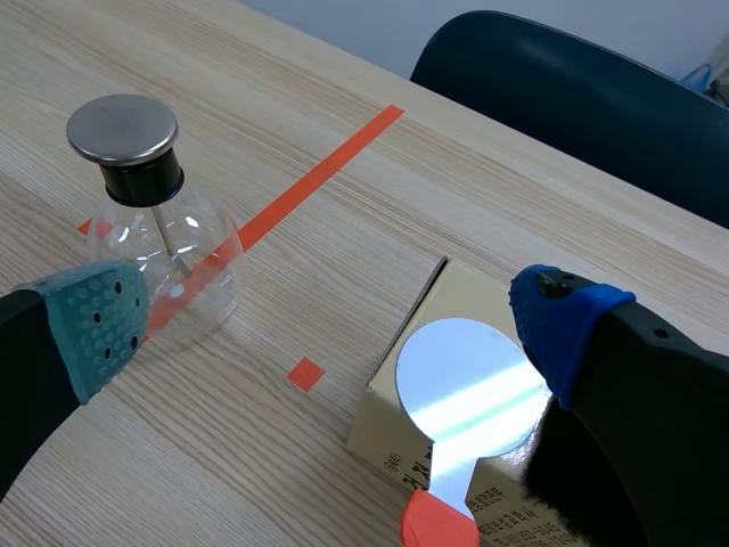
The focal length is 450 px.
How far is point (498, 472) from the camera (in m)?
0.19
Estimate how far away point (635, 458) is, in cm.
7.6
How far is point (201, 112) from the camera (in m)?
0.48
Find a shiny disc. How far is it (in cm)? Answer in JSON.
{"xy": [473, 382], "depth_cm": 20.9}
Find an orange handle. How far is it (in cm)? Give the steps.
Position in the image: (439, 527)
Edges: (401, 518), (468, 518)
Apparent span = 468 - 401 = 67 px
Physical span: about 2.6 cm
Distance from the camera = focal length * physical span / apparent span = 450 * 2.6 / 67 = 17.5 cm
